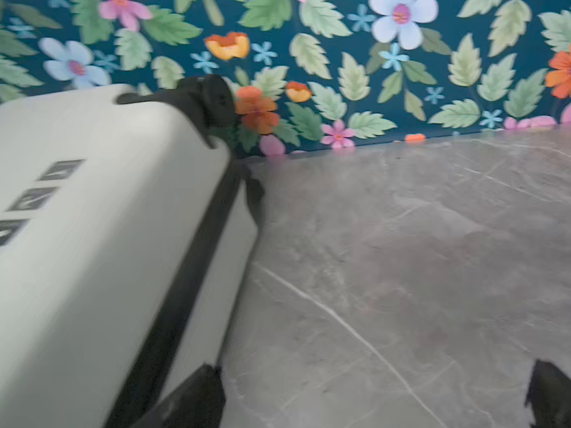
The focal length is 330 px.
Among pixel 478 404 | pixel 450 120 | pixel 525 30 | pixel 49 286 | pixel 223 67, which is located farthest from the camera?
pixel 223 67

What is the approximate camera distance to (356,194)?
473mm

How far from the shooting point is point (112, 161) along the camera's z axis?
0.308 metres

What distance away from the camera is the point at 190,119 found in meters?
0.357

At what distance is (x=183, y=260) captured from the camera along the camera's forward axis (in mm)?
331

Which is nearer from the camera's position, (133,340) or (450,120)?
(133,340)

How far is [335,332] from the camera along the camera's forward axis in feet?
1.197

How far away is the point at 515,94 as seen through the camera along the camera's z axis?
1.386ft

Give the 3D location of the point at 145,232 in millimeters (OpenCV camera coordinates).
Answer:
(-102, 12, 297)

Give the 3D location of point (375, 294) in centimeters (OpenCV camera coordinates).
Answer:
(10.4, 8.6, 37.1)

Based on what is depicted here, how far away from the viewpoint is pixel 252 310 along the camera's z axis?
16.67 inches

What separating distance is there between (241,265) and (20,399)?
0.762 feet

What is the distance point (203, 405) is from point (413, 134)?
508 mm

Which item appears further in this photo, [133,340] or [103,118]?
[103,118]

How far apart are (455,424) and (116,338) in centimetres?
27.1

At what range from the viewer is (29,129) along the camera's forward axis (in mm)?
378

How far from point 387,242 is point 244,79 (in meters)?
0.320
